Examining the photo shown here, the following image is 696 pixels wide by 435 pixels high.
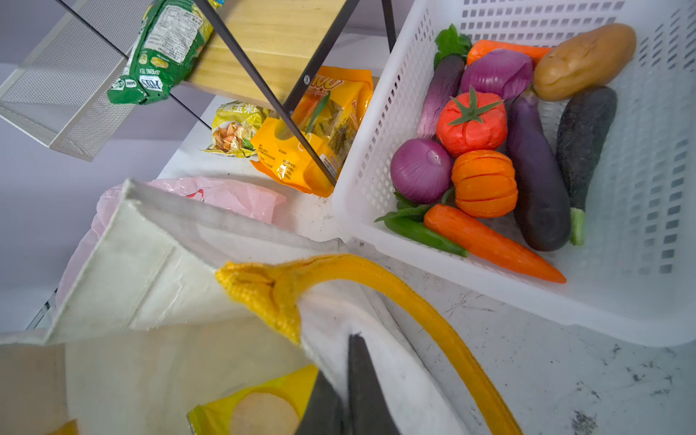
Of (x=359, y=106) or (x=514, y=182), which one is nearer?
(x=514, y=182)

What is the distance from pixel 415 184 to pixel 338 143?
0.120 m

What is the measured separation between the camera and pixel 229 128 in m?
0.421

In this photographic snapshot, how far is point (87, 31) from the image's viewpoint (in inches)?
15.97

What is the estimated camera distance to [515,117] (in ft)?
0.922

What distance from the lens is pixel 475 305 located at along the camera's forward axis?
0.268 meters

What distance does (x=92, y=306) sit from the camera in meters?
0.123

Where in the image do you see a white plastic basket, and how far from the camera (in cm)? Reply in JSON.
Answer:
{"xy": [361, 158], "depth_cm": 26.3}

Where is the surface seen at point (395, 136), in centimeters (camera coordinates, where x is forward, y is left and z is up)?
(31.1, -6.6, 8.8)

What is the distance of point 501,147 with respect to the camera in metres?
0.287

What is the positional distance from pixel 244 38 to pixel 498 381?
43.6cm

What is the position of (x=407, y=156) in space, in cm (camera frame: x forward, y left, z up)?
(27.9, -7.3, 5.8)

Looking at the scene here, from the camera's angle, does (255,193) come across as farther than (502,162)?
Yes

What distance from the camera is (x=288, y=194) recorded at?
1.329 ft

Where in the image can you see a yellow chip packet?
[259,407]

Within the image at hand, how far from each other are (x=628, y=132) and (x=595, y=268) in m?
0.129

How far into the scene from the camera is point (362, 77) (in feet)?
1.104

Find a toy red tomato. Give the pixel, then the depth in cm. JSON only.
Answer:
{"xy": [470, 124], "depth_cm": 26.7}

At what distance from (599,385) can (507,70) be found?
30.3 cm

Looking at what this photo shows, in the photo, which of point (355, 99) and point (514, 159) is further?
point (355, 99)
